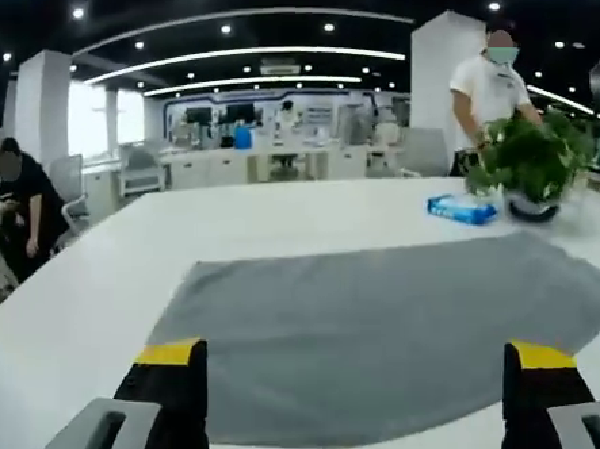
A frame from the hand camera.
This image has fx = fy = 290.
> Give me the range from the camera to the towel located at (x=379, y=325). (in inches)
11.9
> quick check: the spot at (x=569, y=287) or the spot at (x=512, y=154) closer to cam?
spot at (x=569, y=287)
> Distance of the spot at (x=564, y=153) from the lens? (in inches)
18.4
> Determine whether the spot at (x=572, y=127) is positioned at a distance of less than 10 in from the camera.
No
> Let me know the depth of the spot at (x=233, y=256). (in inches)
19.8
